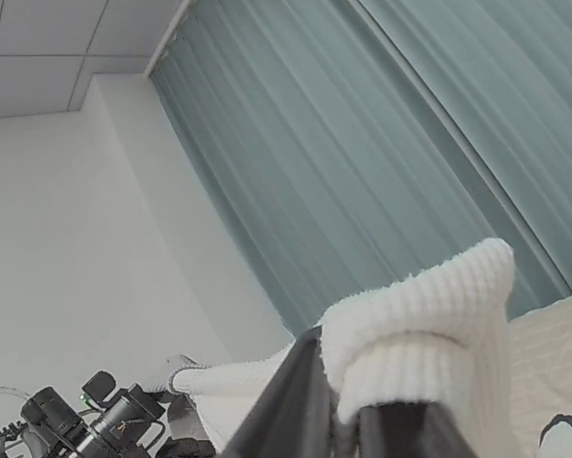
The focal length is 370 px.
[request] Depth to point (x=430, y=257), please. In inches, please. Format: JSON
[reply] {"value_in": 64.9}
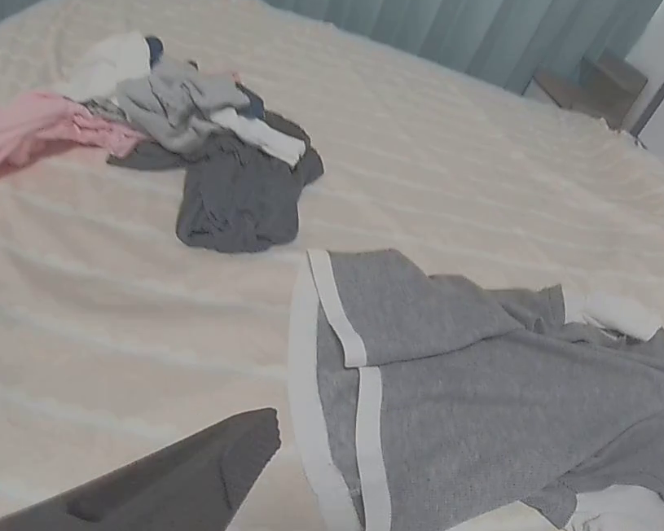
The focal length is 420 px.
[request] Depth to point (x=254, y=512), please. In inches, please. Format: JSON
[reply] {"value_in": 13.2}
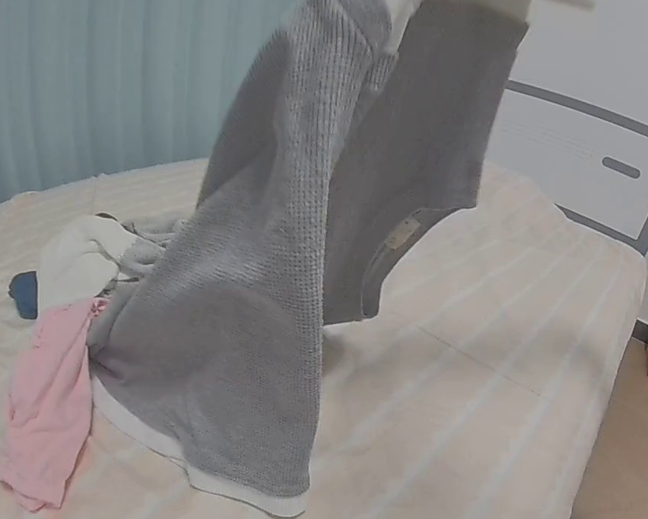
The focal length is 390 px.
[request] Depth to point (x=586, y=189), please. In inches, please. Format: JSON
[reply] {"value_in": 52.1}
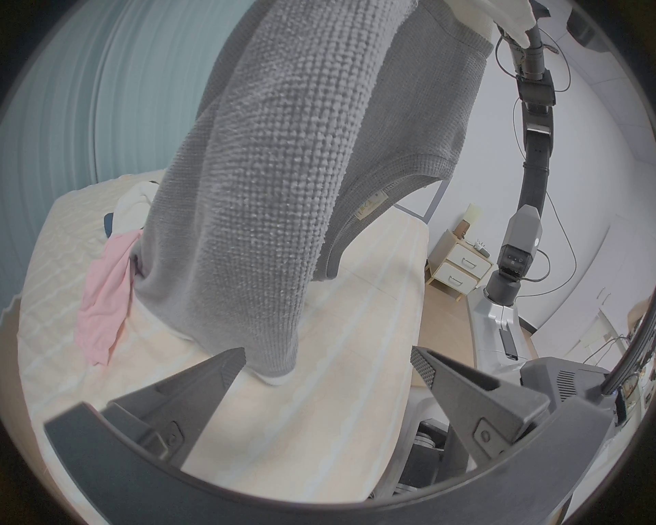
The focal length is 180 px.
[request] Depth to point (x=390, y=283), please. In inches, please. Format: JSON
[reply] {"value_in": 18.7}
